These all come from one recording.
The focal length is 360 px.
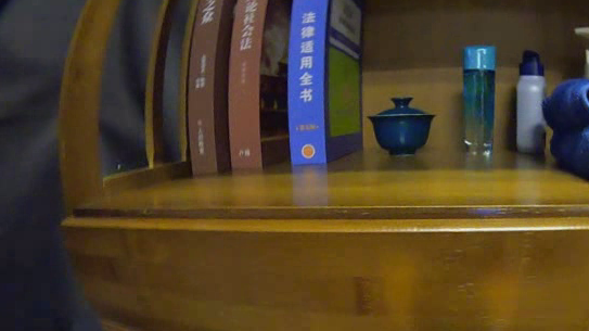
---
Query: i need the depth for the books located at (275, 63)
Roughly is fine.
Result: 15 in or so.
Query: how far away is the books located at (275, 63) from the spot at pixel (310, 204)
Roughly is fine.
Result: Around 11 in.
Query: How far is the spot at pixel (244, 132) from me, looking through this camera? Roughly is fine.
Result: It's about 15 in away.
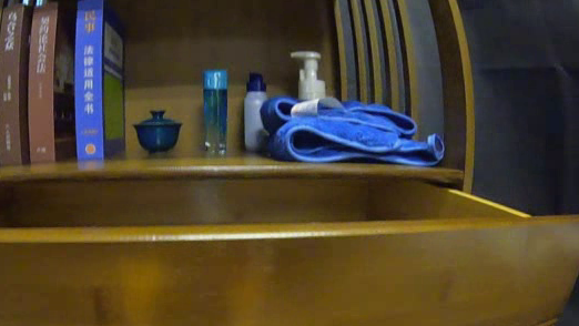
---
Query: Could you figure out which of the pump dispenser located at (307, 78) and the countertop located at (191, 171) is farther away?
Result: The pump dispenser is the farther one.
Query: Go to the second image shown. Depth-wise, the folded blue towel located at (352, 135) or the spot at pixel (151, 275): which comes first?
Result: The nearer one is the spot at pixel (151, 275).
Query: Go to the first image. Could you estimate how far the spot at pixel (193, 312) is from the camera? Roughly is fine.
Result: I'd say 7 in.
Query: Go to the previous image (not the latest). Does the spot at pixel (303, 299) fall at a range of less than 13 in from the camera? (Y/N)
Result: Y
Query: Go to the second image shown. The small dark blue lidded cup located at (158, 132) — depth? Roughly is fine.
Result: The camera is 19 in from the small dark blue lidded cup located at (158, 132).
